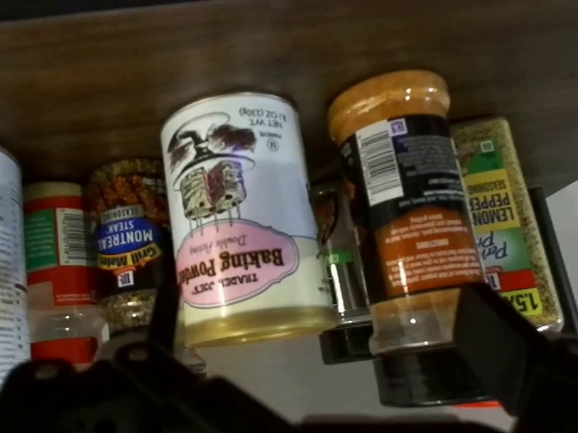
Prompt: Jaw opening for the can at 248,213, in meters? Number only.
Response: 0.061

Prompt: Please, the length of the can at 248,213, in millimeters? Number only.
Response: 101

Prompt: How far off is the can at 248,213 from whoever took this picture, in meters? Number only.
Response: 0.205

